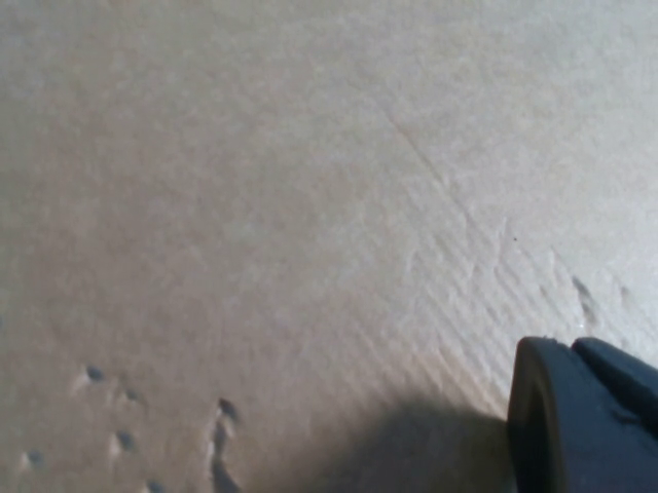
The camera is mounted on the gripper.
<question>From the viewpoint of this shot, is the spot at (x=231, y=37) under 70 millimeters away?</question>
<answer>No.</answer>
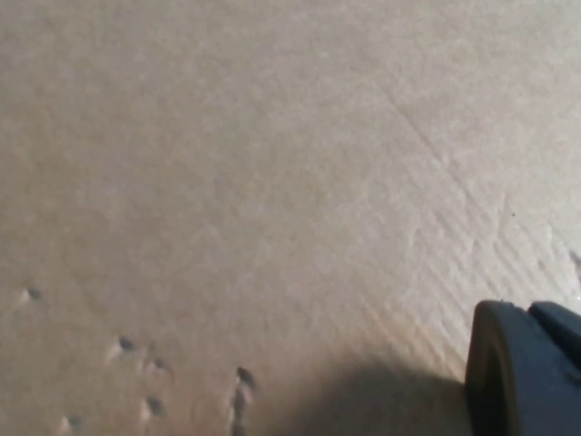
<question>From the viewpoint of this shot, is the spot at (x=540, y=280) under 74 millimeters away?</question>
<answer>No.</answer>
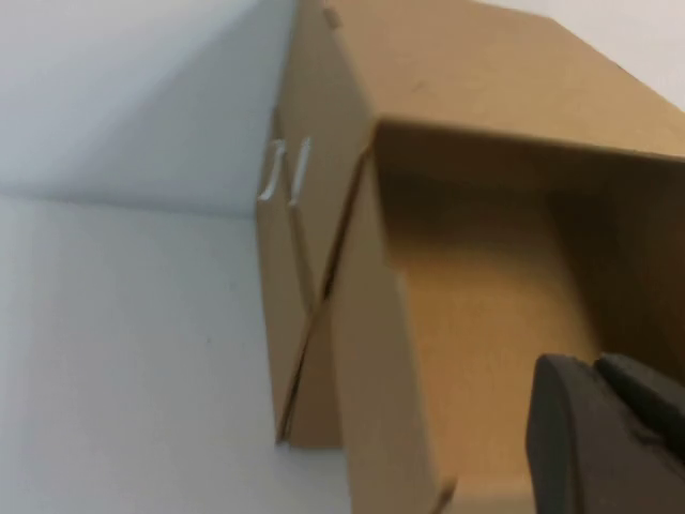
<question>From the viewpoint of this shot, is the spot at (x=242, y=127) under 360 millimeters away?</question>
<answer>No.</answer>
